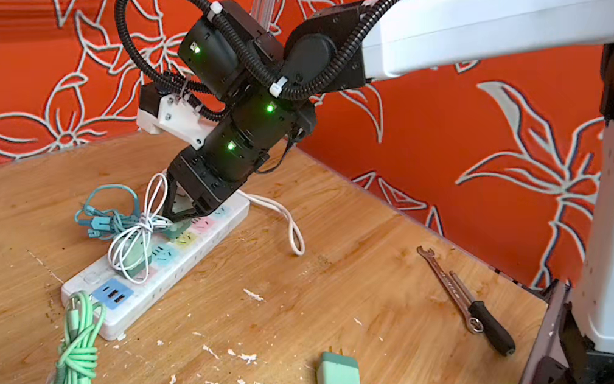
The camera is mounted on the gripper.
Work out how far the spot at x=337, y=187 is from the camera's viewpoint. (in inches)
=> 32 in
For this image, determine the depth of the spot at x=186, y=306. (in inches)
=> 19 in
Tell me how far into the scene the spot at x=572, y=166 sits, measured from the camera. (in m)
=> 0.73 m
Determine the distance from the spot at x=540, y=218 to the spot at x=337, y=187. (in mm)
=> 338 mm
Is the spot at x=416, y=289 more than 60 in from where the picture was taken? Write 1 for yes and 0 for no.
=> 0
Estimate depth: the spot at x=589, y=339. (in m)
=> 0.44 m
